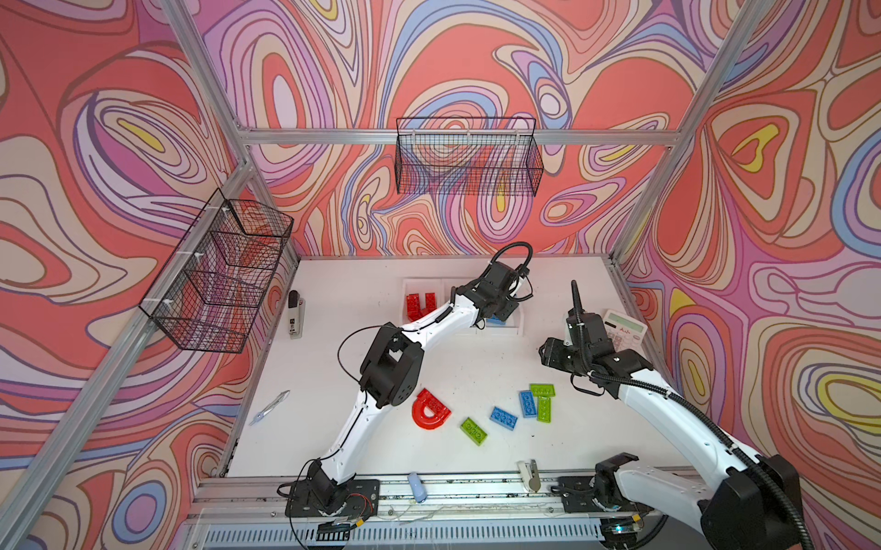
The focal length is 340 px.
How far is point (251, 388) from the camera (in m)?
0.960
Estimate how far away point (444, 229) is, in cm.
120.3
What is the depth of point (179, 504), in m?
0.705
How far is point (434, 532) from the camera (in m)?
0.708
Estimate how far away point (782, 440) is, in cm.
66.2
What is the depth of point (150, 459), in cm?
63.9
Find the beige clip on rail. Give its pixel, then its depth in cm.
(531, 480), 75.3 cm
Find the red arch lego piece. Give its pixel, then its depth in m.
(428, 413), 0.865 m
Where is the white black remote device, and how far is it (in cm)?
(296, 305), 104.2 cm
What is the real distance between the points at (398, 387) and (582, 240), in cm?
96.1
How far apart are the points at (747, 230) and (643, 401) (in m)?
0.515
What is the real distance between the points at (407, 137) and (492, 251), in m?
0.541
